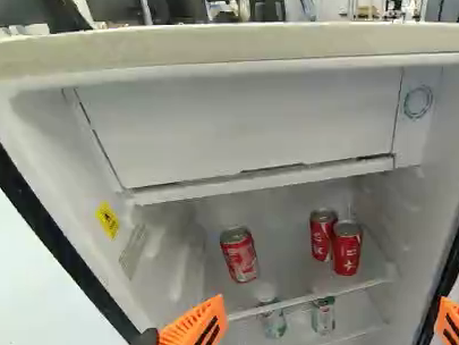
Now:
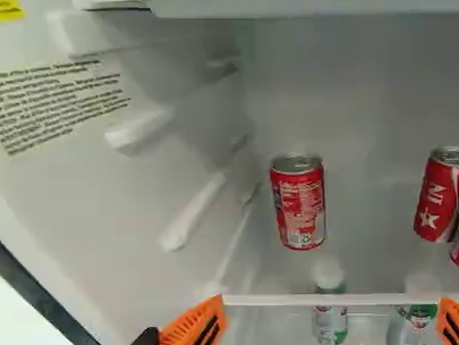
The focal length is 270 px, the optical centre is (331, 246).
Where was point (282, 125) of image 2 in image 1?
[215, 198]
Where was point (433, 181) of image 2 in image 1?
[314, 230]
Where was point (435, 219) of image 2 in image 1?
[321, 249]
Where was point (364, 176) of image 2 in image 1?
[279, 221]
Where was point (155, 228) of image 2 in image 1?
[168, 291]
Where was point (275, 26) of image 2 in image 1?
hidden
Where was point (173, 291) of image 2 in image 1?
hidden
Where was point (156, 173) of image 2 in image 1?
[162, 262]
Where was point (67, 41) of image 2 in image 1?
[132, 224]
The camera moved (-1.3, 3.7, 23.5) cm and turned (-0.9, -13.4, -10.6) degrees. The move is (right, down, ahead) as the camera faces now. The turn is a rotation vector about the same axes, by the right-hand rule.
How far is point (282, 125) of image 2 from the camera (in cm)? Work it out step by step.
In image 1: (215, 198)
Lens distortion: small
Corrected for the turn = (215, 198) rotated by (0.9, 13.4, 10.6) degrees = (294, 183)
Disparity in y = 183 - 125 = 58 px
Pixels from centre = 183 - 246 = -63 px
Depth = (focal length × move down - pixels from centre × move ahead) / disparity = (270 × 3.7 - (-63) × 23.5) / 58 = (999 - (-1480.5)) / 58 = 2479.5 / 58 = 42.8 cm
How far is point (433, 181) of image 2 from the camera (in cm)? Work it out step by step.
In image 1: (314, 230)
Lens distortion: small
Corrected for the turn = (314, 230) rotated by (0.9, 13.4, 10.6) degrees = (381, 229)
Disparity in x = 381 - 433 = -52 px
Pixels from centre = 381 - 331 = 50 px
Depth = (focal length × move right - pixels from centre × move ahead) / disparity = (270 × (-1.3) - 50 × 23.5) / (-52) = (-351 - 1175) / (-52) = -1526 / (-52) = 29.3 cm
